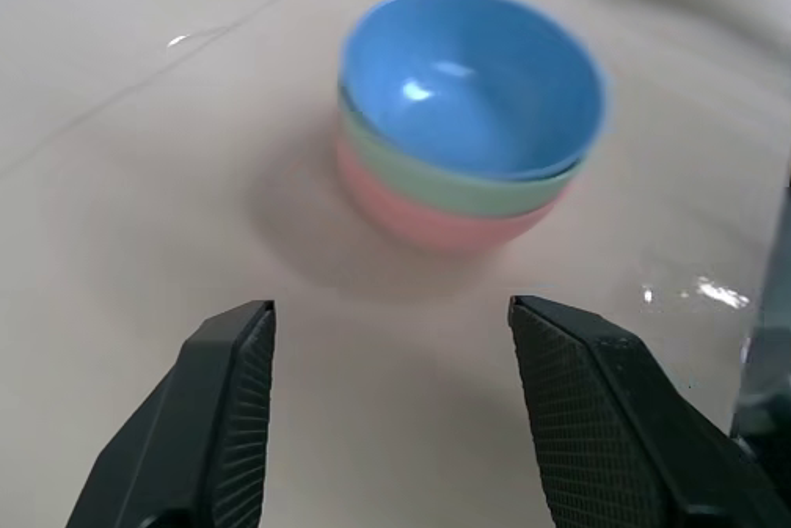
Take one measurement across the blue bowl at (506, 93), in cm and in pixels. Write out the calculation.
Real size ≈ 13.2 cm
Opposite edges: (349, 41), (602, 125)
Size in the image = sqrt((602 - 349)^2 + (125 - 41)^2) = 267 px
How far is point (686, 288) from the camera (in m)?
0.35
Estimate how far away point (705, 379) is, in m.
0.31
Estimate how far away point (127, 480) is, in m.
0.06
